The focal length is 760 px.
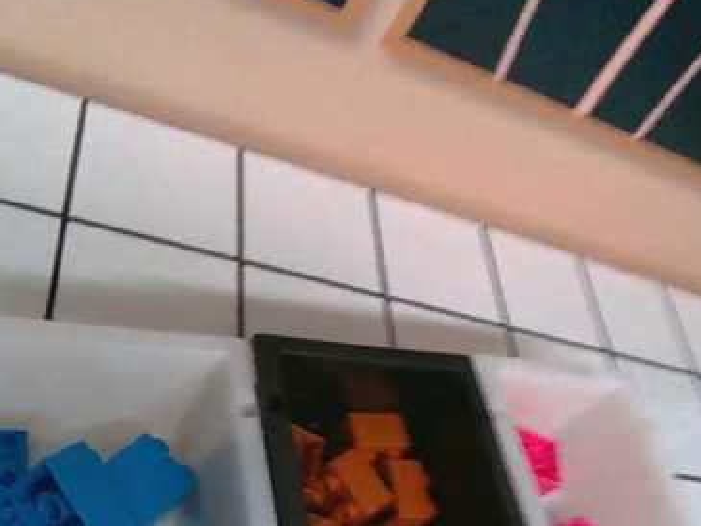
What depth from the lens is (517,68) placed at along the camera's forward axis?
1.658ft

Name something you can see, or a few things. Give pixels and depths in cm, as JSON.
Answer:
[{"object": "black bin", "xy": [273, 459], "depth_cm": 28.8}]

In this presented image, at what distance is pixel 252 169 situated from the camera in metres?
0.514

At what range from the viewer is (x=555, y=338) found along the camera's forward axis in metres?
0.556

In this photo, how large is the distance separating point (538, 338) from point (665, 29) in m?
0.220

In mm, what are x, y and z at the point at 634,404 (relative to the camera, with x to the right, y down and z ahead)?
(164, 81, 425)

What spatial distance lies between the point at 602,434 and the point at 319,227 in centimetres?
22.2

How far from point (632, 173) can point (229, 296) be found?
33.5 cm

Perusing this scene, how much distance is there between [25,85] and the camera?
46.6 centimetres

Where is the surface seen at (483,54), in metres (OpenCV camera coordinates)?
(0.085, -0.131, 0.495)

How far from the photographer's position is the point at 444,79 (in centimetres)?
50.7

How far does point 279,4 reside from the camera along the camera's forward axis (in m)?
0.458

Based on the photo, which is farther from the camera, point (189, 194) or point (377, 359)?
point (189, 194)

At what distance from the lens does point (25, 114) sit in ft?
1.482

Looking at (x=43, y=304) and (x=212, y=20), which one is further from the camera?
(x=212, y=20)

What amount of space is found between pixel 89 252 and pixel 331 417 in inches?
6.20

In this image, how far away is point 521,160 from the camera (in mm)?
565
